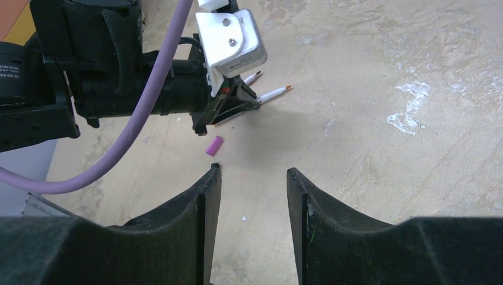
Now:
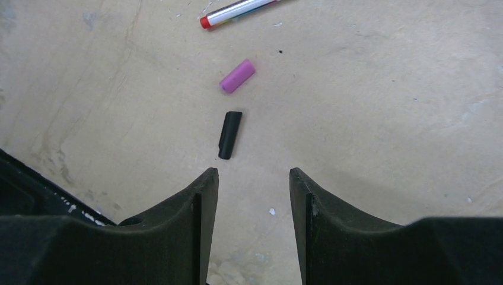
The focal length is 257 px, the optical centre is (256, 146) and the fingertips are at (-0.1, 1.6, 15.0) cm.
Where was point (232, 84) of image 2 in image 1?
[212, 149]
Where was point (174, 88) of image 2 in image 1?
[186, 161]
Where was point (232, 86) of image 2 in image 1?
[212, 151]
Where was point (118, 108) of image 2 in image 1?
[159, 181]
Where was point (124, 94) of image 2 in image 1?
[162, 172]
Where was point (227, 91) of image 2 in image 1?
[210, 154]
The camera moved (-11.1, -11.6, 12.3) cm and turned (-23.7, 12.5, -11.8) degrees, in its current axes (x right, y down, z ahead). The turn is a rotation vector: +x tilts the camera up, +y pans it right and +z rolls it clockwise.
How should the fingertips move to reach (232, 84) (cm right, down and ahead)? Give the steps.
Match in image 1: (212, 149)
Lens distortion: small
With the camera's turn undone = (212, 149) rotated by (23.7, -12.5, 11.8) degrees = (156, 16)
Parallax in x = 156 - 232 = -76 px
Pixels from centre = 156 - 256 = -100 px
Depth = (focal length * move right - pixels from centre * move ahead) / parallax = (257 * (-11.1) - (-100) * 12.3) / (-76) = (-2852.7 - (-1230)) / (-76) = -1622.7 / (-76) = 21.4 cm
Right of the camera = (x - centre x) * depth / focal length = (232 - 256) * 21.4 / 257 = -2.0 cm
Down from the camera = (y - centre y) * depth / focal length = (84 - 146) * 21.4 / 257 = -5.2 cm
Offset = (right, down, depth) - fingertips = (-2.0, -5.2, 21.4) - (-0.1, 1.6, 15.0) = (-1.9, -6.8, 6.4) cm
Between the fingers? no
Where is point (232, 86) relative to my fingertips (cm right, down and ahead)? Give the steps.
Match in image 1: (212, 151)
Lens distortion: small
With the camera's turn undone = (212, 151) rotated by (23.7, -12.5, 11.8) degrees = (155, 18)
Parallax in x = 155 - 232 = -77 px
Pixels from centre = 155 - 256 = -101 px
Depth = (focal length * move right - pixels from centre * move ahead) / parallax = (257 * (-11.1) - (-101) * 12.3) / (-77) = (-2852.7 - (-1242.3)) / (-77) = -1610.4 / (-77) = 20.9 cm
Right of the camera = (x - centre x) * depth / focal length = (232 - 256) * 20.9 / 257 = -2.0 cm
Down from the camera = (y - centre y) * depth / focal length = (86 - 146) * 20.9 / 257 = -4.9 cm
Offset = (right, down, depth) - fingertips = (-2.0, -4.9, 20.9) - (-0.1, 1.6, 15.0) = (-1.9, -6.5, 5.9) cm
Between the fingers? no
